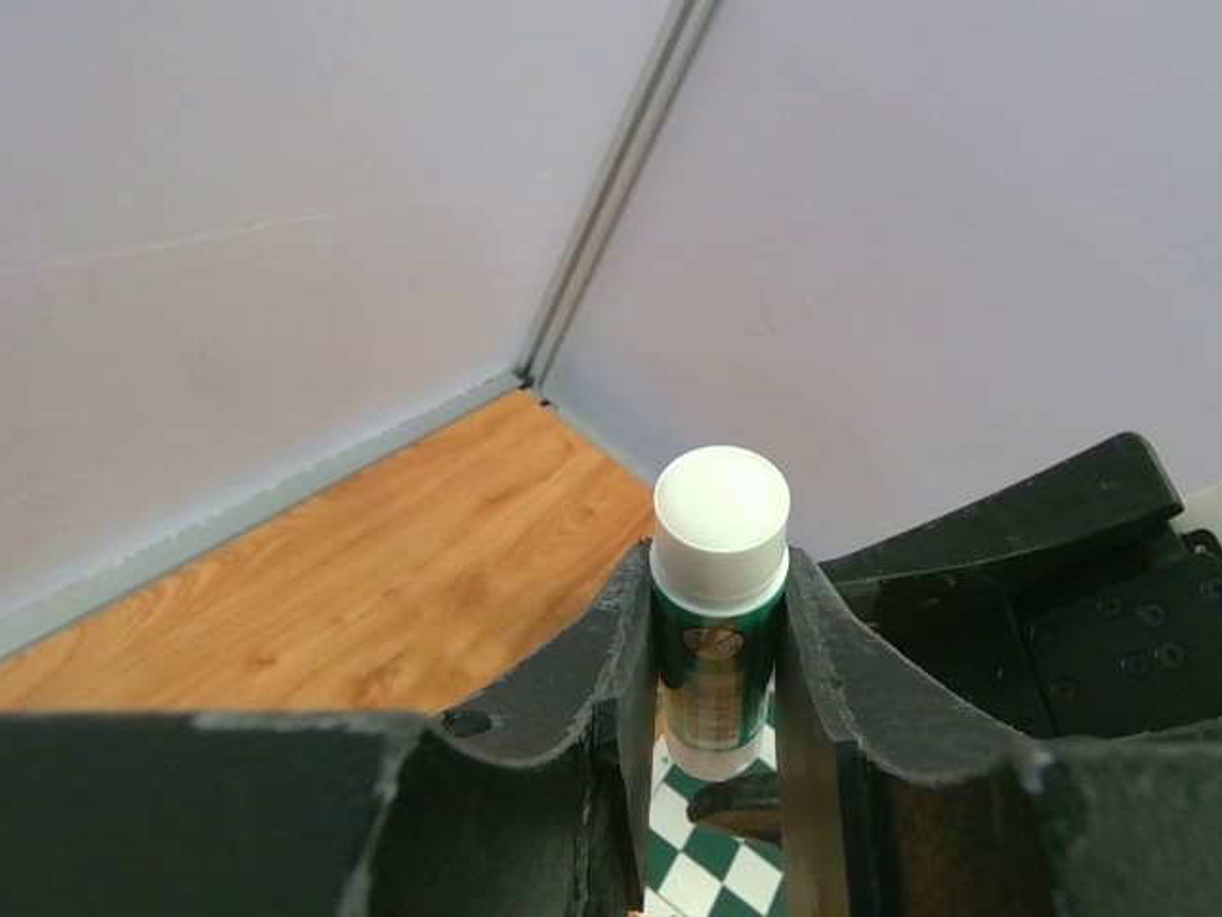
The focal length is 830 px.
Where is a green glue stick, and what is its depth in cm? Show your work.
Position in the image: (722, 497)
Opposite edges: (655, 611), (772, 614)
Apparent size = sqrt((772 - 655)^2 + (614 - 611)^2) = 117 px
Real size: about 1.6 cm
Distance from the camera = focal length * real size / apparent size = 830 * 1.6 / 117 = 11.4 cm
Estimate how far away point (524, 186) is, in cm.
69.4
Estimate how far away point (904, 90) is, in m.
0.68
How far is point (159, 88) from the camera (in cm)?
37.0
